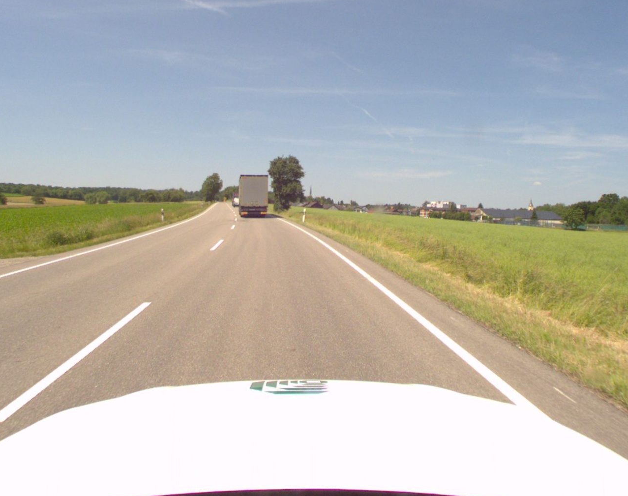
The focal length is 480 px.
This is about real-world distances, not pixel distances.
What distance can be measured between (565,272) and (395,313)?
30.6 feet

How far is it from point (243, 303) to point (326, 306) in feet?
4.13

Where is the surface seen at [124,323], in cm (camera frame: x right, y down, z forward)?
(-246, 95, 611)

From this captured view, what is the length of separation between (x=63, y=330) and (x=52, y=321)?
0.58 m

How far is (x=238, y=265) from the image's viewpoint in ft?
37.7

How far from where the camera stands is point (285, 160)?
78.3m

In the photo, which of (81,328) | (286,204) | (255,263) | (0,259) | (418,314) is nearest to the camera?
(81,328)

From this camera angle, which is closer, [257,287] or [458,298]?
[458,298]

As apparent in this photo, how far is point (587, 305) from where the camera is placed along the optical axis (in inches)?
312

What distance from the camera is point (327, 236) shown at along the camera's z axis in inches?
807

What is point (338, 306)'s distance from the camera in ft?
23.2

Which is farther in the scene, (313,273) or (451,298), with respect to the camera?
(313,273)

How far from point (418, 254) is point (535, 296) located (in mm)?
6740

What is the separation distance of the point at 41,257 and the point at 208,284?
7847mm

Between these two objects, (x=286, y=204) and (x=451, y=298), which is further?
(x=286, y=204)

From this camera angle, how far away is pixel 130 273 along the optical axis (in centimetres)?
1036

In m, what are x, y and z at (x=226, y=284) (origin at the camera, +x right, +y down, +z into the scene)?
(-1.67, 0.65, 9.00)

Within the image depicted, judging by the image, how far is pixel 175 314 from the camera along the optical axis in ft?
21.6

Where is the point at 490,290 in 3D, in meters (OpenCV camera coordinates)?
(3.54, 0.82, 10.13)

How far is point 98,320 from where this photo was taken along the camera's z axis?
20.9 feet

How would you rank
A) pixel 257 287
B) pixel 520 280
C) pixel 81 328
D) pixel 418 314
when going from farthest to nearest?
1. pixel 520 280
2. pixel 257 287
3. pixel 418 314
4. pixel 81 328

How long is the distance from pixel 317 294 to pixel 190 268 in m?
4.31

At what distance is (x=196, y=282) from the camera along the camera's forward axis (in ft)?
30.4
